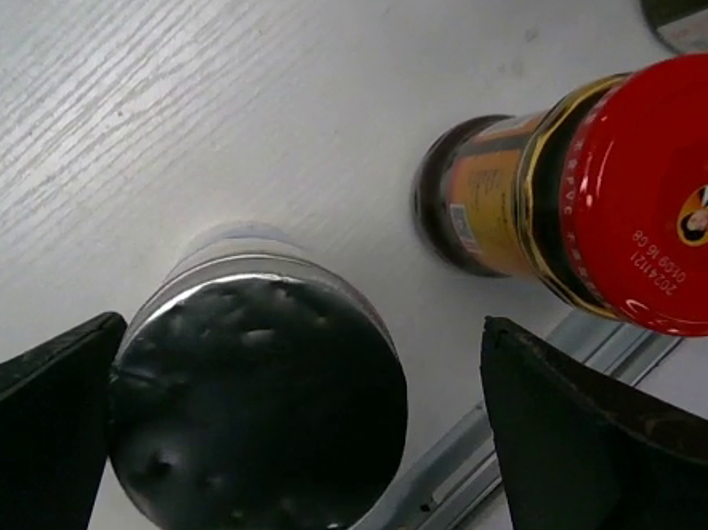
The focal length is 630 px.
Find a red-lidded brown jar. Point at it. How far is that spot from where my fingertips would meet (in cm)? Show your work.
Where the fingertips would meet: at (303, 330), depth ≈ 14.9 cm
Red-lidded brown jar: at (660, 197), depth ≈ 13.9 cm
Ahead = object depth − fingertip depth = 13.9 − 14.9 = -1.0 cm
Right of the fingertips ≈ 8.0 cm
Down from the fingertips ≈ -3.0 cm
Straight-line distance = √(ahead² + right² + down²) = √((-1.0)² + 8.0² + (-3.0)²) = 8.6 cm
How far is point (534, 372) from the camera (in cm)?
11.0
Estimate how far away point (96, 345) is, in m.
0.128
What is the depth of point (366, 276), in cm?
27.0
